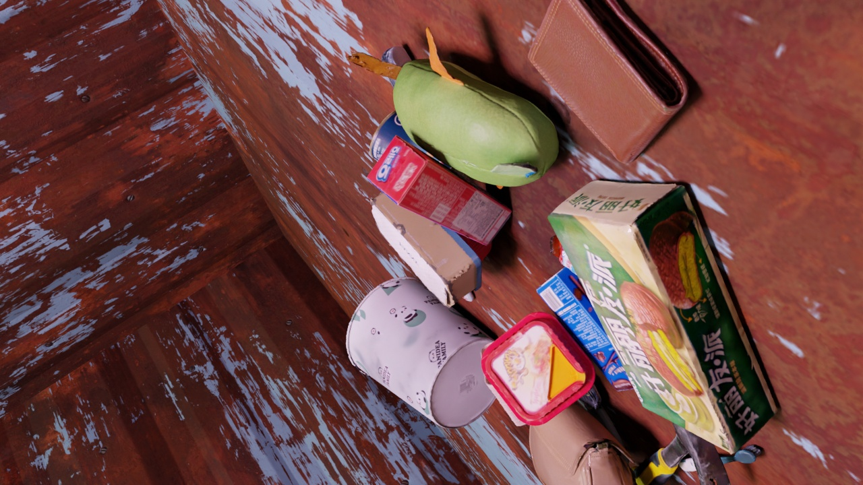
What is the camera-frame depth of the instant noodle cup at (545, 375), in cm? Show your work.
Edge pixels: (496, 397), (573, 338)
Real size parallel to the image plane ≈ 12.6 cm
Size in pixels = sqrt((573 - 496)^2 + (397 - 338)^2) = 97 px
Focal length ≈ 620 px
Depth = focal length * real size / size in pixels = 620 * 12.6 / 97 = 80.5 cm
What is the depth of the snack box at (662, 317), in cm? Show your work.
Edge pixels: (597, 181), (733, 453)
Real size parallel to the image plane ≈ 26.8 cm
Size in pixels = sqrt((733 - 597)^2 + (453 - 181)^2) = 304 px
Depth = focal length * real size / size in pixels = 620 * 26.8 / 304 = 54.7 cm
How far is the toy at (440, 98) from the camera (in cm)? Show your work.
Edge pixels: (355, 52), (536, 180)
Real size parallel to the image plane ≈ 22.3 cm
Size in pixels = sqrt((536 - 355)^2 + (180 - 52)^2) = 222 px
Depth = focal length * real size / size in pixels = 620 * 22.3 / 222 = 62.3 cm
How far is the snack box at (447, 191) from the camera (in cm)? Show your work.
Edge pixels: (378, 156), (496, 234)
Real size parallel to the image plane ≈ 15.9 cm
Size in pixels = sqrt((496 - 378)^2 + (234 - 156)^2) = 141 px
Depth = focal length * real size / size in pixels = 620 * 15.9 / 141 = 69.9 cm
